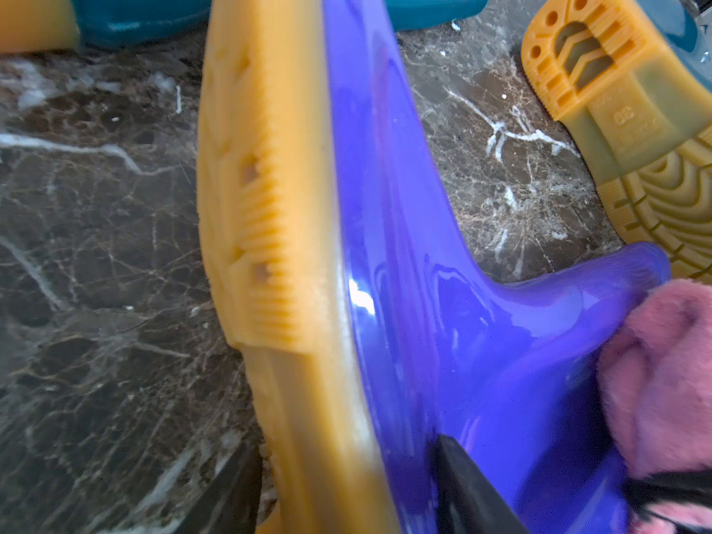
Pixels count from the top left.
the sole at 691,171 relative to the jaws, all three axes please Answer: Right: 22.0 centimetres, up: 5.6 centimetres, forward: 14.2 centimetres
